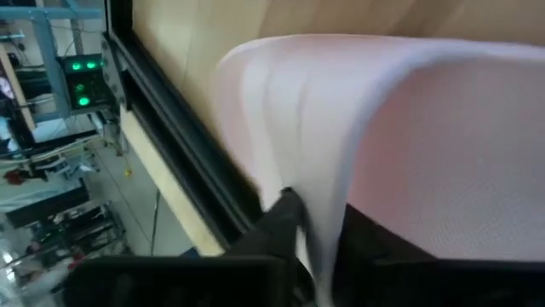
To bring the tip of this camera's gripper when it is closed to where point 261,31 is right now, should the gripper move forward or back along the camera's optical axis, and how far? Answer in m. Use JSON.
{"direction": "forward", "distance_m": 0.042}

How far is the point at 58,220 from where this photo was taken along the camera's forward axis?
3.264 meters

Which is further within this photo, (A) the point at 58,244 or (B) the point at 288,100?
(A) the point at 58,244

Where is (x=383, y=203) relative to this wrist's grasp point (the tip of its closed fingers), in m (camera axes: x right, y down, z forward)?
(0.041, 0.003, 0.020)

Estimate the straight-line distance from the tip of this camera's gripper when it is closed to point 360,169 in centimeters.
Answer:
3.9

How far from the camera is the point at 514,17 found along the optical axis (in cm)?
8.0

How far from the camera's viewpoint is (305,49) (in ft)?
0.392

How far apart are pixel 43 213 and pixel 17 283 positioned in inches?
29.56

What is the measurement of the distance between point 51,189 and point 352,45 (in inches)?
162.25

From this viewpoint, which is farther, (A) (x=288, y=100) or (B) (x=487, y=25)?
(A) (x=288, y=100)

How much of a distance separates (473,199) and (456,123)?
0.030 m

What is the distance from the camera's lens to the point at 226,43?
175 millimetres

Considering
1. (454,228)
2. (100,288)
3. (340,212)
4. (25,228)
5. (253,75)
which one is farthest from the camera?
(25,228)

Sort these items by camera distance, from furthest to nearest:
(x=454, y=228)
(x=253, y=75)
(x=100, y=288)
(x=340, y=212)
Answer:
(x=253, y=75), (x=454, y=228), (x=340, y=212), (x=100, y=288)

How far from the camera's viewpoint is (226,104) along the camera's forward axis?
0.600 ft

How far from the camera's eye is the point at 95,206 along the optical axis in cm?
351.1

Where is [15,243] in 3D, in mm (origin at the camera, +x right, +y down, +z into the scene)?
(-2850, 958, 3004)

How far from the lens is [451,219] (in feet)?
0.369

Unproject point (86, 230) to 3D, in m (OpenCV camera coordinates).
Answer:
(-2.349, 0.926, 3.401)

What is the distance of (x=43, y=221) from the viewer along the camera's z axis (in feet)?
10.452

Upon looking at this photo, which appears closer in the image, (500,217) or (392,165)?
(500,217)

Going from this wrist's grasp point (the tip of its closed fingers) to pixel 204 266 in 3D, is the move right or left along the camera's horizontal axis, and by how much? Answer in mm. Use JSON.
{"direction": "left", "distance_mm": 19}

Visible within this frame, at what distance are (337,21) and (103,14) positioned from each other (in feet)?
0.877

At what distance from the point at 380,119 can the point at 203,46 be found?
0.138 m

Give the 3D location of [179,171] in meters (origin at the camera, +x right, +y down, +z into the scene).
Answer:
(-0.087, 0.014, 0.250)

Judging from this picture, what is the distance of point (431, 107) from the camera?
10.4 cm

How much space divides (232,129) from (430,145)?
12.4 centimetres
